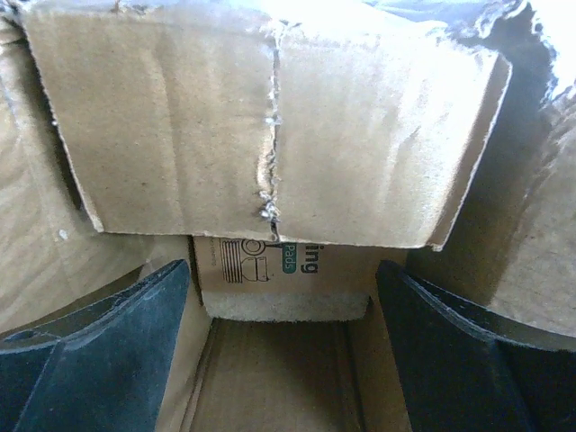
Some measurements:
The gripper tips — how far from the box at (227, 121)? Use cm. Leave out the unit. Answer: 8.2
